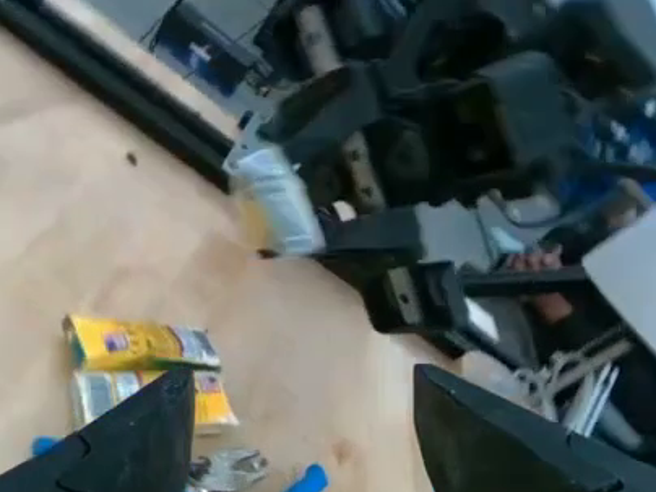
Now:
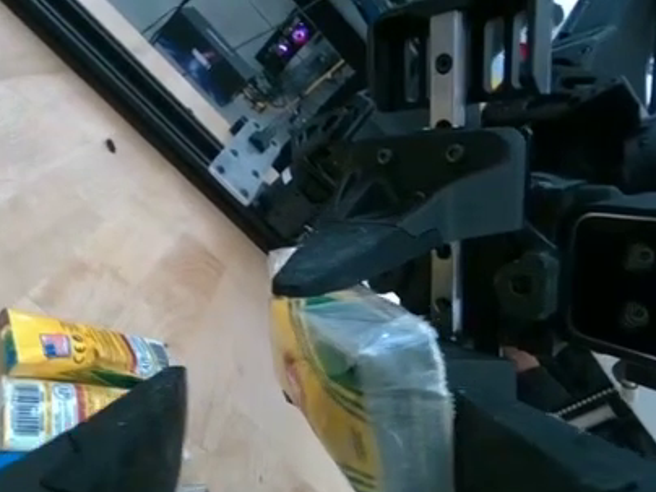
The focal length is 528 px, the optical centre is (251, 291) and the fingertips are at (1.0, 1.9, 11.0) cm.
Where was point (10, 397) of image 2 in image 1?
[84, 387]
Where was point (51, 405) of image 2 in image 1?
[118, 390]
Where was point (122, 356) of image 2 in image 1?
[171, 344]
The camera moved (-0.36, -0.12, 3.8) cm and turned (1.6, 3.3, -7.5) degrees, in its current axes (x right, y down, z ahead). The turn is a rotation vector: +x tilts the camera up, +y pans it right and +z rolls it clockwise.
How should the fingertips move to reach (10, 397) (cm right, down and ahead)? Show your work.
Same point in image 1: (84, 387)
Lens distortion: small
With the camera's turn undone = (84, 387) rotated by (-1.6, -3.3, 7.5) degrees = (37, 379)
Shift in x = 37 − 10 = 27 px
Pixels from centre = 37 − 251 = -214 px
Depth = (focal length × move right − pixels from centre × move ahead) ÷ shift = (528 × (-0.36) − (-214) × 3.8) ÷ 27 = (-190.08 − (-813.2)) ÷ 27 = 623.12 ÷ 27 = 23.1 cm
Right of the camera = (x − centre x) × depth ÷ focal length = (10 − 251) × 23.1 ÷ 528 = -10.5 cm
Down from the camera = (y − centre y) × depth ÷ focal length = (397 − 291) × 23.1 ÷ 528 = 4.6 cm
Offset = (right, down, depth) − fingertips = (-10.5, 4.6, 23.1) − (1.0, 1.9, 11.0) = (-11.5, 2.7, 12.1) cm
Would the fingertips close on that exact spot? no
